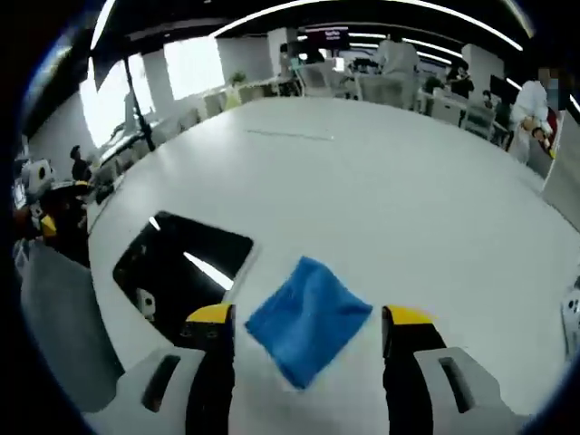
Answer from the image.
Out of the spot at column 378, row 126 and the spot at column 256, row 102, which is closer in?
Weighing the spot at column 378, row 126 against the spot at column 256, row 102 for camera distance, the nearer is the spot at column 378, row 126.

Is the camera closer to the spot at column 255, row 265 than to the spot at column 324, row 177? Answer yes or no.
Yes

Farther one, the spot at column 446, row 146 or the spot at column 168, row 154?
Of the spot at column 446, row 146 and the spot at column 168, row 154, the camera is farther from the spot at column 168, row 154.

